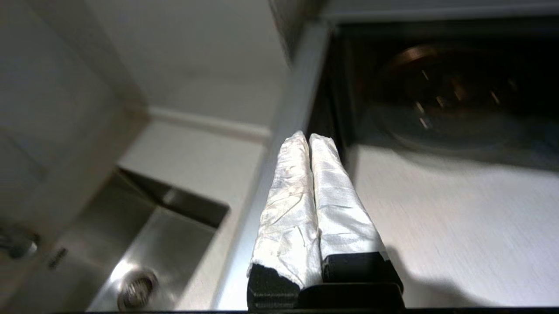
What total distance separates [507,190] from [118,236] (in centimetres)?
82.3

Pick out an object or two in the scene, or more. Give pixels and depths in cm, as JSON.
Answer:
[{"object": "steel sink", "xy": [149, 253], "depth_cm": 68.8}]

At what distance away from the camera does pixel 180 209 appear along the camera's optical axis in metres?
0.712

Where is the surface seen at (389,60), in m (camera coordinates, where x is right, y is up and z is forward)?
(0.148, 0.136, 0.379)

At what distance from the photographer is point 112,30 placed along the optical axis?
57.1 centimetres

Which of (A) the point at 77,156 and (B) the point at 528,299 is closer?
(B) the point at 528,299

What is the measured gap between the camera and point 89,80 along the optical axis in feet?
2.509

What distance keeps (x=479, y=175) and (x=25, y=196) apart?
1.002 m

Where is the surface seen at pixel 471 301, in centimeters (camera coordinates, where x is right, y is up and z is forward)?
(27.0, -19.7, 39.2)

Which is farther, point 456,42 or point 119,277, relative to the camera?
point 119,277

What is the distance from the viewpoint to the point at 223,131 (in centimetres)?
69.1

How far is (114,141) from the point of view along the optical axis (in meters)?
0.815

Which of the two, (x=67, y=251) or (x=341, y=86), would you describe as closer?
(x=341, y=86)

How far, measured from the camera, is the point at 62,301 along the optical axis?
0.620 meters

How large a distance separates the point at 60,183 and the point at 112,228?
0.718ft

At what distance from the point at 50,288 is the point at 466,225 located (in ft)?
2.730

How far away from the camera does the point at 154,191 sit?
2.433 feet

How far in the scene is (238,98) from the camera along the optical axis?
57.2cm
